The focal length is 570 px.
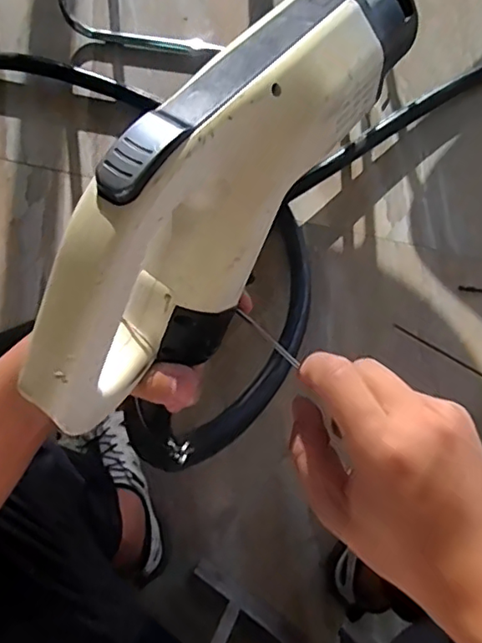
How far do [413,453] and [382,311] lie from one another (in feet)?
2.190

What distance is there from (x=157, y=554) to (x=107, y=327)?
62.3 centimetres

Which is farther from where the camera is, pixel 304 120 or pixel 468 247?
pixel 468 247

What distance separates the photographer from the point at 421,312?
0.909m

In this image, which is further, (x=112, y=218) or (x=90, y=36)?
(x=90, y=36)

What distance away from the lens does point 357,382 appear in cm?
26.5

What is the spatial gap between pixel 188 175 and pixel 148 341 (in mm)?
101

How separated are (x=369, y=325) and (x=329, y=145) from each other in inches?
24.86

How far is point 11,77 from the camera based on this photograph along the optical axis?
3.251ft

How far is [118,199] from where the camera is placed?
8.38 inches

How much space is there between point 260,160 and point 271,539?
73.7cm

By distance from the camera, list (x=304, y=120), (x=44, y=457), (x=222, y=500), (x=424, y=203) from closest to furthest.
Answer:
(x=304, y=120) → (x=44, y=457) → (x=222, y=500) → (x=424, y=203)

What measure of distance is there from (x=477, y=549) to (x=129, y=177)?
0.220 m

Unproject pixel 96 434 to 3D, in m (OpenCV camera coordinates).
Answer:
(-0.202, 0.154, 0.818)

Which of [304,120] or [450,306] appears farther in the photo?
[450,306]

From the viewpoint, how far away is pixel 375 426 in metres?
0.256

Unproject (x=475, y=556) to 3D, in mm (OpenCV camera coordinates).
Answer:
(104, 102, 267)

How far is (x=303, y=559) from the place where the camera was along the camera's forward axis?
2.875 ft

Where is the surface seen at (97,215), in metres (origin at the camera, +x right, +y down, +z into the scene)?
(-0.055, -0.041, 0.214)

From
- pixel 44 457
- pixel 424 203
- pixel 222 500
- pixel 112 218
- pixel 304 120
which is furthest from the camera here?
pixel 424 203

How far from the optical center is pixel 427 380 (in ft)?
2.995

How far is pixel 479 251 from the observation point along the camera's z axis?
0.931 meters

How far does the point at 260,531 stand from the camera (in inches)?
34.44
